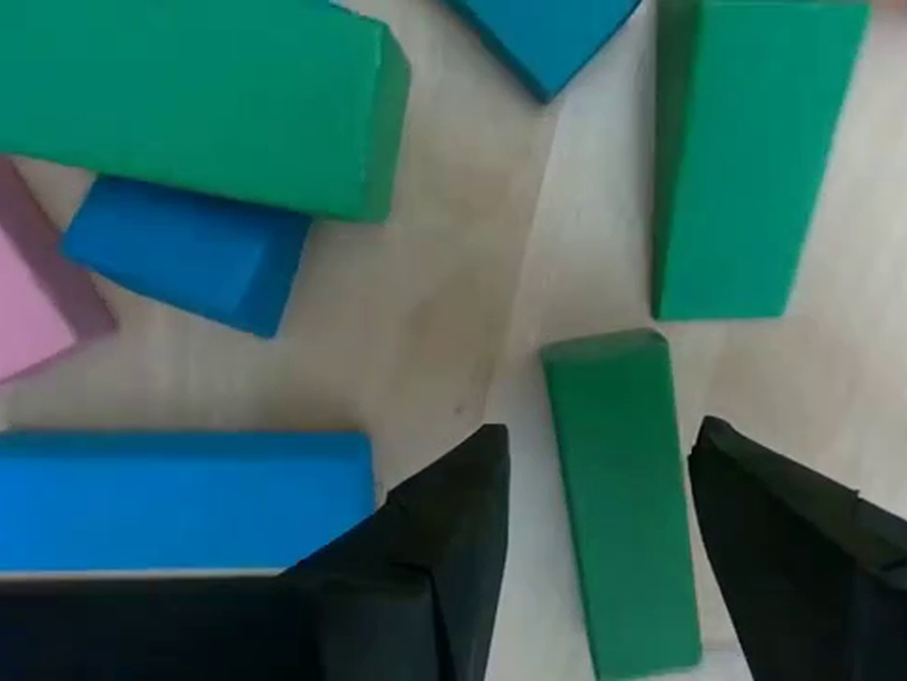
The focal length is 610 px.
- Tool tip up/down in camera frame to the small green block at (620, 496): down
